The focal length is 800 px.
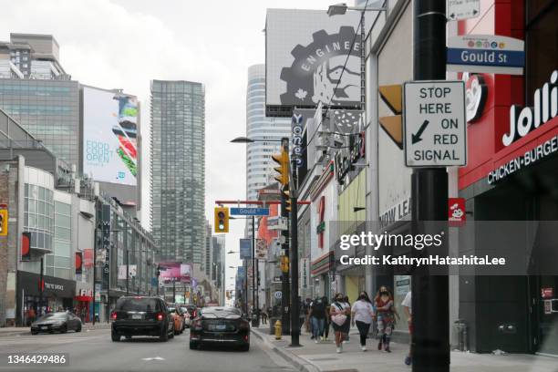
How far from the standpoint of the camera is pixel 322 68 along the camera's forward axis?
78.6 metres

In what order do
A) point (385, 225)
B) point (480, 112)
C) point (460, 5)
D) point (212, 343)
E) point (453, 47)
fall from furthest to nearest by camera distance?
1. point (385, 225)
2. point (212, 343)
3. point (480, 112)
4. point (460, 5)
5. point (453, 47)

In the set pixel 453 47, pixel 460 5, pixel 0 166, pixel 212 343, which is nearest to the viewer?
pixel 453 47

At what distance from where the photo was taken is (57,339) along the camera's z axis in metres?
32.2

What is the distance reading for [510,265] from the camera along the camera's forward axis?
17.8m

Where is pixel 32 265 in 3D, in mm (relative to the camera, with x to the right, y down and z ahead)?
(-22457, 7264, 72562)

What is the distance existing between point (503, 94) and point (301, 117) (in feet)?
169

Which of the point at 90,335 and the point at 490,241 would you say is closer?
the point at 490,241

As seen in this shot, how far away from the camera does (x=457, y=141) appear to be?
705 centimetres

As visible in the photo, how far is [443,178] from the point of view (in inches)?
279

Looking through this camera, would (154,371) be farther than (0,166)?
No

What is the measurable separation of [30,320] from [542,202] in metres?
55.0

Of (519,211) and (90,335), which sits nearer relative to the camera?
(519,211)

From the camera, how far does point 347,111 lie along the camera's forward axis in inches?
2077

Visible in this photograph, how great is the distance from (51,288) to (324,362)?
63.5 m

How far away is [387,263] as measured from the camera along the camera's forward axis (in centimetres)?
2902

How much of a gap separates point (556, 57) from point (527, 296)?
543 cm

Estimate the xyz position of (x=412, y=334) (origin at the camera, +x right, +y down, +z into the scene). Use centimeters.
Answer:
(118, 131, 703)

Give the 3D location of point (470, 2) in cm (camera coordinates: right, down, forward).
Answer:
(265, -255, 1107)

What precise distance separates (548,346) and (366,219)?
15307 mm

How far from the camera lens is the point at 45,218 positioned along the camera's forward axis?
245 ft

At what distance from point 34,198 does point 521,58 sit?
68.8m

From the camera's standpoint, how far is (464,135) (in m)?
7.08
